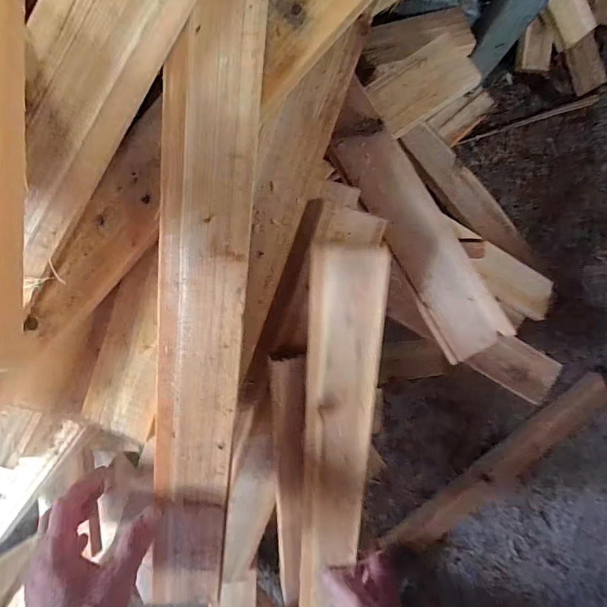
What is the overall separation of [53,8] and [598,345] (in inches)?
32.33

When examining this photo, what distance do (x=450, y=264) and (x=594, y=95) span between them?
0.574m

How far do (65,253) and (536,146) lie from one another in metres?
0.720

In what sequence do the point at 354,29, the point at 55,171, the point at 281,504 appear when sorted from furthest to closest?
the point at 281,504, the point at 354,29, the point at 55,171

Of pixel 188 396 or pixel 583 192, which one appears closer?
pixel 188 396

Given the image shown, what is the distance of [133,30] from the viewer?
0.214 metres

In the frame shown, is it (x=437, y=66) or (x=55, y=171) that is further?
(x=437, y=66)

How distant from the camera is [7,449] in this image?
35.5 centimetres

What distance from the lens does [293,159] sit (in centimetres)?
30.7

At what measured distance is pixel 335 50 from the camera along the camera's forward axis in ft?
0.957

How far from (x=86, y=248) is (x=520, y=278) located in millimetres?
531

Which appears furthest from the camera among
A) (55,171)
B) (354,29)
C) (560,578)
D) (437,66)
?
(560,578)

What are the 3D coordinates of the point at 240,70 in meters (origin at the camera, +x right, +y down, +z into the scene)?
(-0.040, -0.148, 0.242)

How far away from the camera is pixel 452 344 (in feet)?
1.160

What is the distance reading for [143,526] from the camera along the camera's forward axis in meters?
0.301

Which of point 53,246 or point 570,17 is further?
point 570,17

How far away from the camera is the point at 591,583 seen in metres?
0.646

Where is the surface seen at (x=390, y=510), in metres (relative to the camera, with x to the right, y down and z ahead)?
(0.140, 0.330, 0.632)

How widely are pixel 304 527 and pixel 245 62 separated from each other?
440 mm

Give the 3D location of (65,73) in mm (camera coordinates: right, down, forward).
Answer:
(-133, -129, 215)

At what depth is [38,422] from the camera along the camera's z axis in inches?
14.29

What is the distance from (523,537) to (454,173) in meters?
0.594

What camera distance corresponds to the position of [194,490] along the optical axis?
33.0 centimetres
